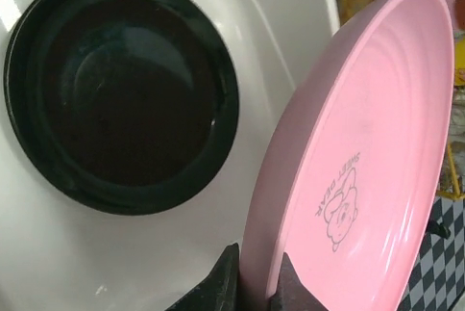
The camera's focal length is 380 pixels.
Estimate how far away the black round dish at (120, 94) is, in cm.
23.9
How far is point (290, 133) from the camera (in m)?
0.104
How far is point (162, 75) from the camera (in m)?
0.247
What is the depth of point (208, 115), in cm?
27.6
